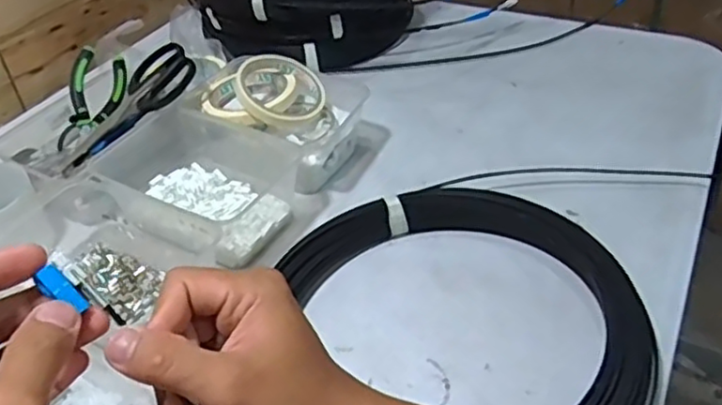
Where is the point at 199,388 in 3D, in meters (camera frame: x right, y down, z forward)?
(-0.070, 0.081, 0.287)

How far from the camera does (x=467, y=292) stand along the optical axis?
1.799 ft

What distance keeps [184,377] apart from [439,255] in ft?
1.083

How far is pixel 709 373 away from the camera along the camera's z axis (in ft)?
4.208

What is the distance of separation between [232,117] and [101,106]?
0.491ft

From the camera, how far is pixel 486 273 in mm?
561

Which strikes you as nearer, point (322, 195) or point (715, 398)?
point (322, 195)

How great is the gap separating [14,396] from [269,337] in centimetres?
11.2

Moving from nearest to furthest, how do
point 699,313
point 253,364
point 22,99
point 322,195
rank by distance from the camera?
point 253,364, point 322,195, point 22,99, point 699,313

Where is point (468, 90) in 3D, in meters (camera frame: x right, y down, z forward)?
(0.126, -0.132, 0.782)

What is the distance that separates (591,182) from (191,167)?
0.396 m

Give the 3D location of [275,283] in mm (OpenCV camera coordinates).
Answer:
(-42, 40, 329)

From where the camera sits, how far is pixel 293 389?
0.998ft

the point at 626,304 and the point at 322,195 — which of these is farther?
the point at 322,195

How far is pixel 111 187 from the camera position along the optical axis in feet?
1.891

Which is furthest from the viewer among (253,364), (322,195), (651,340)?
(322,195)

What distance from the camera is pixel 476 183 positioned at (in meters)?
0.621

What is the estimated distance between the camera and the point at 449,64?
0.821m

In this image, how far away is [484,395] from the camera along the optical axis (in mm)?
472

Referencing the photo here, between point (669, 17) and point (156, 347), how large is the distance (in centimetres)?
135.0

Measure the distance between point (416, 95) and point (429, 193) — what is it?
0.223 meters

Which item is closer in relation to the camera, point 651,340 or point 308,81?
point 651,340

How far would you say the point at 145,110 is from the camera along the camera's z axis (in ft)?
2.153
